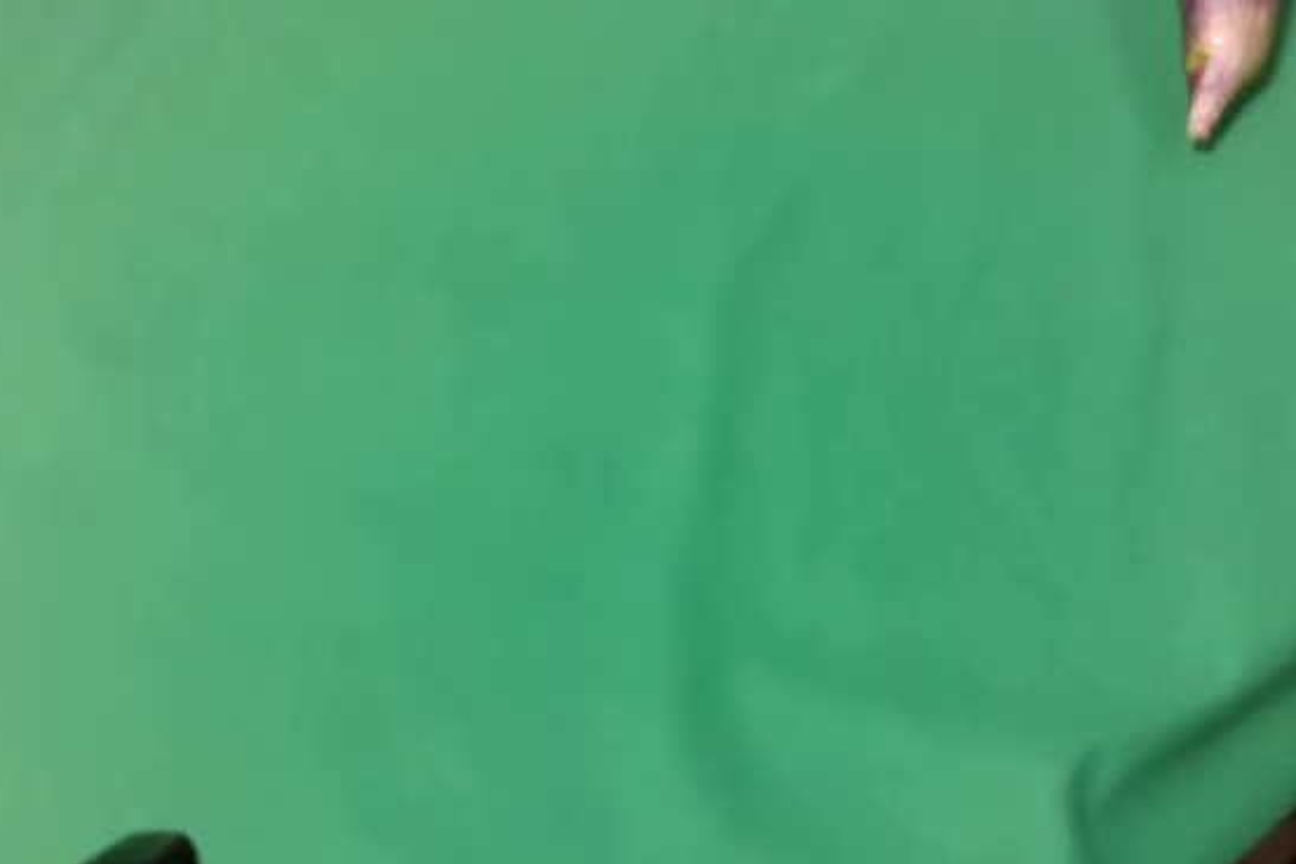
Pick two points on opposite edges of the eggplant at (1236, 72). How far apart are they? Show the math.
Actual span ≈ 2.4 cm
Endpoints: (1186, 72), (1264, 72)
Span in pixels = 1264 - 1186 = 78 px
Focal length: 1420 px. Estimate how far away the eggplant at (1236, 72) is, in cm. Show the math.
Depth = focal length · actual span / span in pixels = 1420 · 2.4 / 78 = 43.7 cm
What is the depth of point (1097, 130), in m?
0.445
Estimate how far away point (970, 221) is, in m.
0.438
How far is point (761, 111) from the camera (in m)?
0.460
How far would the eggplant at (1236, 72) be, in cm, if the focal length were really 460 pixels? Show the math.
Depth = focal length · actual span / span in pixels = 460 · 2.4 / 78 = 14.2 cm
